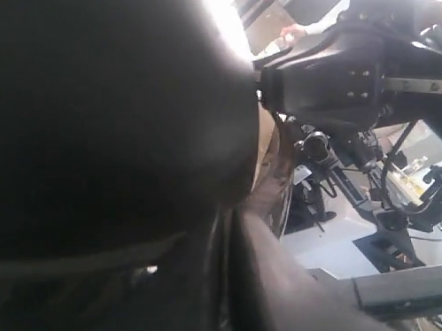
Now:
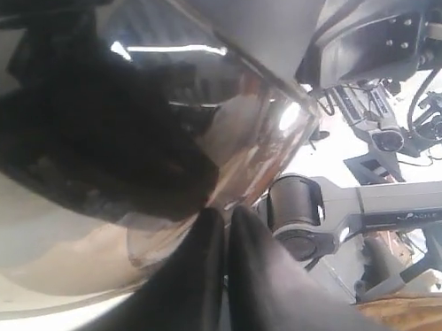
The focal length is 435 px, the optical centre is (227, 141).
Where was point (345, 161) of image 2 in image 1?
[354, 242]
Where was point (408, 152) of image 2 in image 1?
[420, 227]
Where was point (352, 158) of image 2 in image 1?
[361, 239]
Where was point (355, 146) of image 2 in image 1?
[363, 226]
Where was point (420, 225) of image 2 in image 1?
[421, 314]
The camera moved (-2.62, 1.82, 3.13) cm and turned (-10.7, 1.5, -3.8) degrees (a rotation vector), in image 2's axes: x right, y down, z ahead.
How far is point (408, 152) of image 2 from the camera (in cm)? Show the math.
Same point in image 1: (420, 227)
Lens distortion: small
Without the rotation = (420, 227) rotated by (10.7, -1.5, 3.8) degrees = (399, 156)
Disparity in x = 399 - 408 = -9 px, too small to triangulate
Depth by eye ~ 190.9 cm
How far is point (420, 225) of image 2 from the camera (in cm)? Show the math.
Same point in image 1: (421, 314)
Lens distortion: small
Without the rotation = (421, 314) rotated by (10.7, -1.5, 3.8) degrees = (389, 235)
Disparity in x = 389 - 420 = -31 px
Pixels from centre = 389 - 227 = 162 px
Depth = (focal length * move right - pixels from centre * move ahead) / disparity = (435 * (-2.62) - 162 * 3.13) / (-31) = (-1139.7 - 507.06) / (-31) = -1646.76 / (-31) = 53.1 cm
